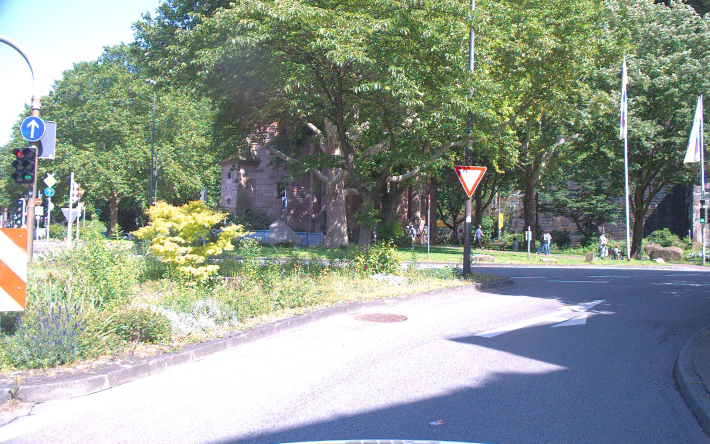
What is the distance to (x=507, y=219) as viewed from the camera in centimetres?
8000

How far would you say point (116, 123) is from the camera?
70.4 metres

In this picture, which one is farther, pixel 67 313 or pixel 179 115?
pixel 179 115

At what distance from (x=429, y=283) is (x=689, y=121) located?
35255 mm

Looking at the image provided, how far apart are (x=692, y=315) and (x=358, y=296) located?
5.55 metres

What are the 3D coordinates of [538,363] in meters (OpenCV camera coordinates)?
(1.97, 1.53, 6.63)

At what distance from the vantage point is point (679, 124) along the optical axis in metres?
41.4

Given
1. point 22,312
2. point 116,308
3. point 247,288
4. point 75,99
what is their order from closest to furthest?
point 22,312
point 116,308
point 247,288
point 75,99

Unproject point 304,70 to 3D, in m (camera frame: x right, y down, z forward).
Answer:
(-0.99, -2.47, 10.44)

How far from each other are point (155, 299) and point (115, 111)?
64966mm

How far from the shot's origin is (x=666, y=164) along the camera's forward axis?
41077 millimetres

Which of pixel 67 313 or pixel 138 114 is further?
pixel 138 114

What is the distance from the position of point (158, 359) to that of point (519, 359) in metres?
3.91

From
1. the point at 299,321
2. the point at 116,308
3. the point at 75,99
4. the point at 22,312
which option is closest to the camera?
the point at 22,312

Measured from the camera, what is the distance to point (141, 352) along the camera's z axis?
20.8 ft

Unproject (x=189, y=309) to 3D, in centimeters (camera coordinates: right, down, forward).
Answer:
(-231, 116, 804)

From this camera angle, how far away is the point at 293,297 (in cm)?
942

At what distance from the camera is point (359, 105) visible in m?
13.5

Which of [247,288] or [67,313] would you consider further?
[247,288]

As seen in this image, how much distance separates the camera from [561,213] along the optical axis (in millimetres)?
75996

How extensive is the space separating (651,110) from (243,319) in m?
44.2

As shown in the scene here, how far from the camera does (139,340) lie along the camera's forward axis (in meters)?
6.66

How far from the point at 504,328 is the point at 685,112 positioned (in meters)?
37.2
